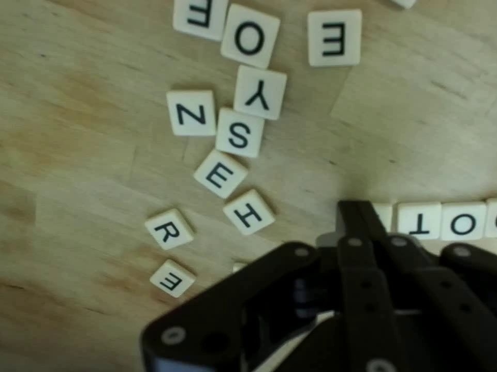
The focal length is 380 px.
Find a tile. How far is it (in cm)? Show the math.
Pixel: (335, 25)
Edges: (308, 38), (360, 37)
Apparent span = √((360 - 308)² + (38 - 37)²) = 52 px
Real span ≈ 1.9 cm
Distance from the camera = focal length × real span / apparent span = 380 × 1.9 / 52 = 13.9 cm
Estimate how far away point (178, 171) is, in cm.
17.3
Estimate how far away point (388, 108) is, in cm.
15.0
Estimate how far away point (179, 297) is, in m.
0.214
